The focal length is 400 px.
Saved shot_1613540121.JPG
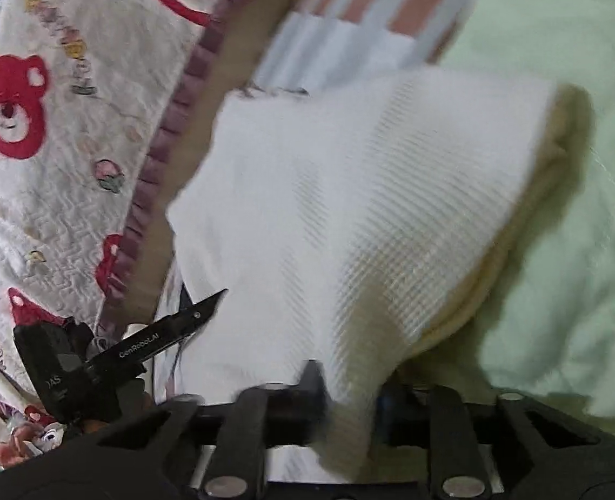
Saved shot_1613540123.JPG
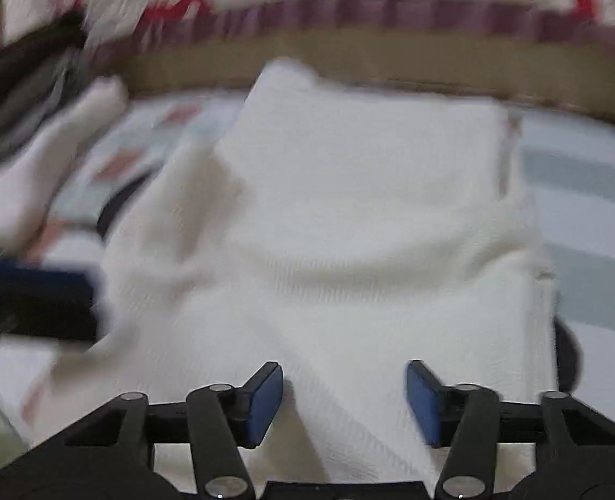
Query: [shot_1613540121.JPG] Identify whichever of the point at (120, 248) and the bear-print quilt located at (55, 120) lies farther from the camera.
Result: the point at (120, 248)
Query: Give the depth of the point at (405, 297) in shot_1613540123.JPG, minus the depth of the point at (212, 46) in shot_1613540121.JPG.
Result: -0.483 meters
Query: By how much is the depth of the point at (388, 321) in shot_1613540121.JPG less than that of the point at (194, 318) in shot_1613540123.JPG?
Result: 0.077 meters
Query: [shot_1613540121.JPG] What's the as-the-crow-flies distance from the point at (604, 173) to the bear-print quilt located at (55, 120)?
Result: 0.863 meters
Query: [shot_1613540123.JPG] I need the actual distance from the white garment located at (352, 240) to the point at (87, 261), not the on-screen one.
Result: 0.248 meters
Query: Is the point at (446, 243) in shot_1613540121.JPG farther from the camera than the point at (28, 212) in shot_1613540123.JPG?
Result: no
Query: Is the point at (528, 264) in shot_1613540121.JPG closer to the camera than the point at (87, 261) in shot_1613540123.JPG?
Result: yes
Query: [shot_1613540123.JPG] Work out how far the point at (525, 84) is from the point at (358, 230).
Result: 0.349 meters
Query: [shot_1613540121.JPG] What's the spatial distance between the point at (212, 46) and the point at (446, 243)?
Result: 0.705 meters
